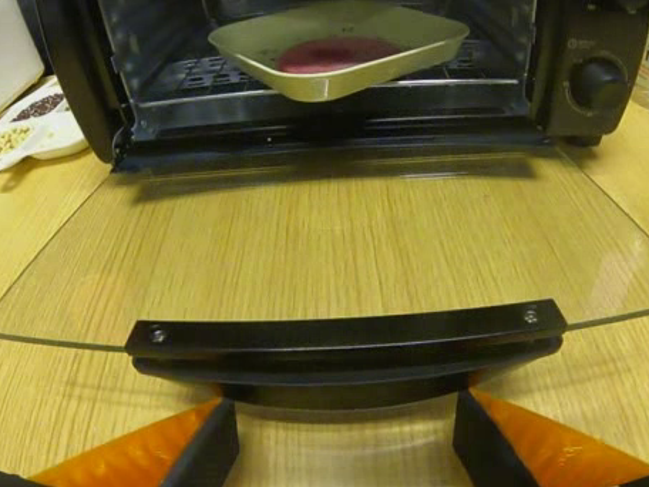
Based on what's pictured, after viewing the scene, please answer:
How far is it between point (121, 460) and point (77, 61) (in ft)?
0.735

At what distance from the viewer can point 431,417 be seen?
0.501ft

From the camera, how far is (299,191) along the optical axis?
0.254 meters

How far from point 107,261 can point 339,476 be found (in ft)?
0.560

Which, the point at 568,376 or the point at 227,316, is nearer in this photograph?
the point at 568,376

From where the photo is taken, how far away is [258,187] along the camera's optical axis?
0.262m

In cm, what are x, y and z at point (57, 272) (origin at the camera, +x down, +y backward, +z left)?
(2.1, -22.4, 15.0)

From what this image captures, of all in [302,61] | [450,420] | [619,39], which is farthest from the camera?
[302,61]

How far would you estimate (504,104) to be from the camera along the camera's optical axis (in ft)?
0.772

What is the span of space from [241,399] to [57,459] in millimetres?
92

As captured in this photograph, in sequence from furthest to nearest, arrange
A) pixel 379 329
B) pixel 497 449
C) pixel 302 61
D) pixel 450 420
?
pixel 302 61
pixel 450 420
pixel 379 329
pixel 497 449

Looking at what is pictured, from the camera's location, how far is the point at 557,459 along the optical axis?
0.095 m

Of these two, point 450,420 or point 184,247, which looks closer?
point 450,420

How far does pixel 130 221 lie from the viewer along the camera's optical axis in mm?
250

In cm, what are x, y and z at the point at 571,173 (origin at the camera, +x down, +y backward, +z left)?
(-4.6, -24.0, -14.8)

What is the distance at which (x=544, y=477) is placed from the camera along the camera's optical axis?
8.7cm

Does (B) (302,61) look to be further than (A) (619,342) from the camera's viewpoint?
Yes

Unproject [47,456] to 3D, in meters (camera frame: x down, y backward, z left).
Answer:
(0.103, -0.144, 0.116)

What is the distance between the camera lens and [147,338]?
0.134 metres

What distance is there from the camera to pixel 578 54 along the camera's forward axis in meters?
0.192

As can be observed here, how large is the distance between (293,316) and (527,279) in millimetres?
106

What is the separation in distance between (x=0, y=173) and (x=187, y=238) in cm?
22.6

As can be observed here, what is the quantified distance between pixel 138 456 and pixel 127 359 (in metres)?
0.084
